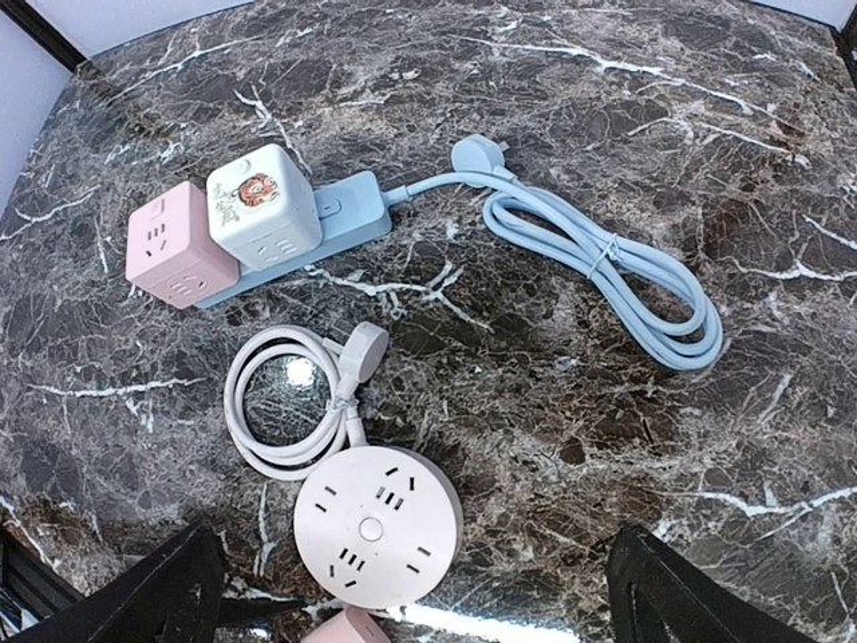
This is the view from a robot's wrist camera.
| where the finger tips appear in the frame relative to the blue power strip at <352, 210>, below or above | below |
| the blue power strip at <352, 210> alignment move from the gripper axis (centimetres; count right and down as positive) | (-4.5, -2.4) |
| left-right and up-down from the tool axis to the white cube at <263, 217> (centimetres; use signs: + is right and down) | (-8.9, -3.4) |
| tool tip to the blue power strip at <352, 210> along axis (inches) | 9.7 |
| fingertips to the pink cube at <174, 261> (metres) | 0.247 |
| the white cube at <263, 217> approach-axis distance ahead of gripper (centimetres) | 19.0 |
